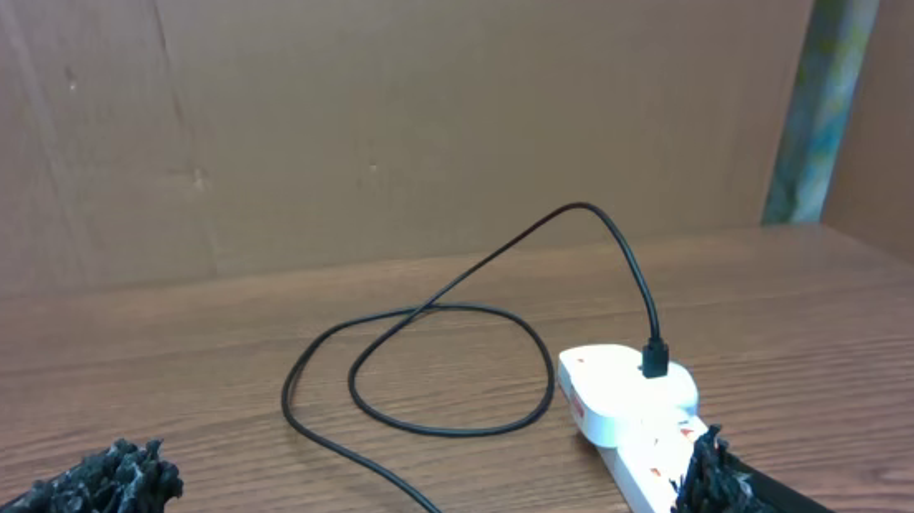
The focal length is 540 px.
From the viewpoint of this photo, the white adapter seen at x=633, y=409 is 30.1 cm away.
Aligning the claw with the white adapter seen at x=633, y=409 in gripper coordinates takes 11.7 cm right and 12.3 cm down.
